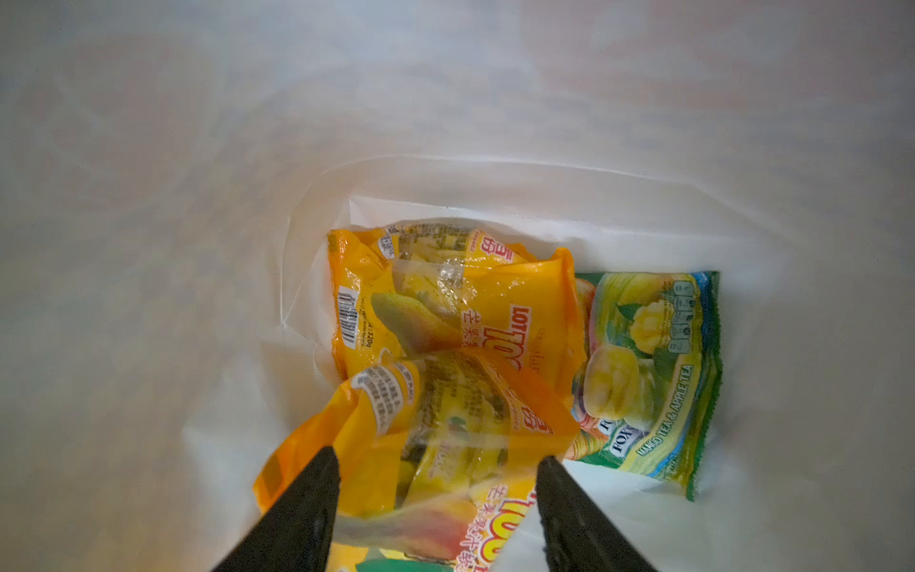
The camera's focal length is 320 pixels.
Prompt: Relative to the gripper, is the green packet at <646, 384> on the left? True or false?
Response: False.

Prompt: How much further along its pointing direction must the tool tip go to reach the level of the green packet at <646, 384>?
Response: 8.4 centimetres.

Prompt: How far would the fingers have to move in a straight line to touch the orange-yellow packet at <433, 289>?
Response: 11.2 centimetres.

